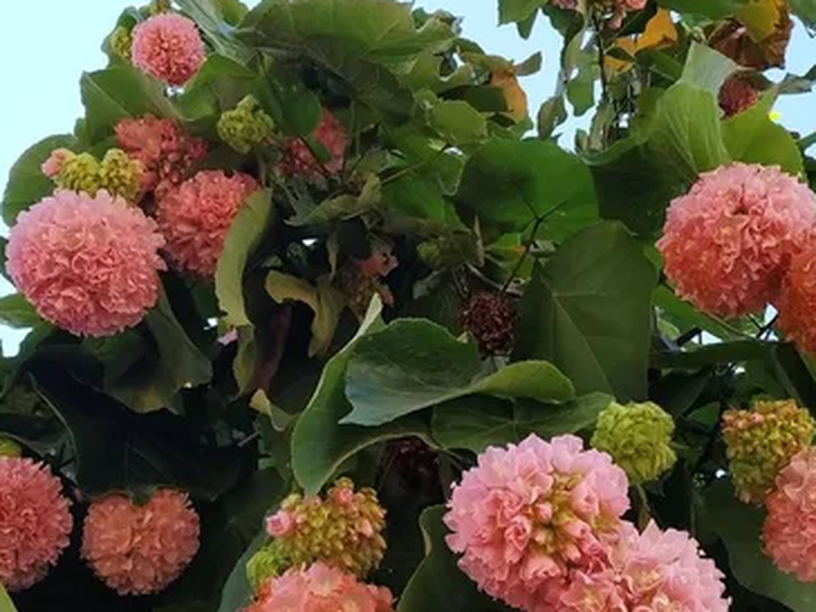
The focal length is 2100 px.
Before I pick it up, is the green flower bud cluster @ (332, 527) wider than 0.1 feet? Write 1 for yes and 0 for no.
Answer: 1
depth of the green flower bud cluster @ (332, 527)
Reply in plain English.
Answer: It's roughly 4.7 feet from the lens.
